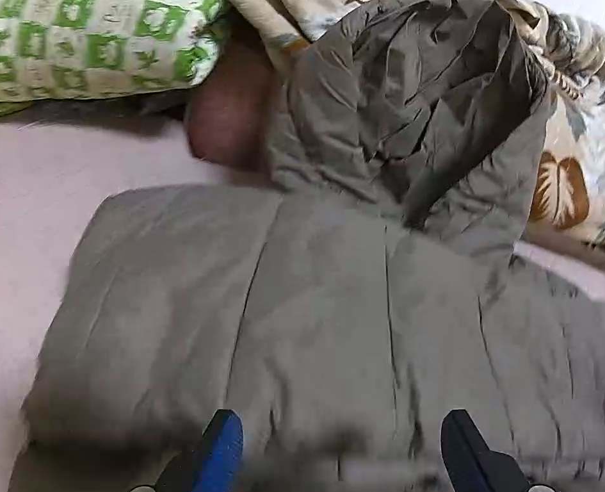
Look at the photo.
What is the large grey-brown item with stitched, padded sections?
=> A padded jacket with a hood.
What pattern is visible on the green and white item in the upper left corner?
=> It has a pattern of green and white checks with small motifs in them.
Pixel (221,262) further away than pixel (388,395)?
=> Yes
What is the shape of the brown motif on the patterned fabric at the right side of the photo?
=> The brown motif is shaped like a rounded leaf.
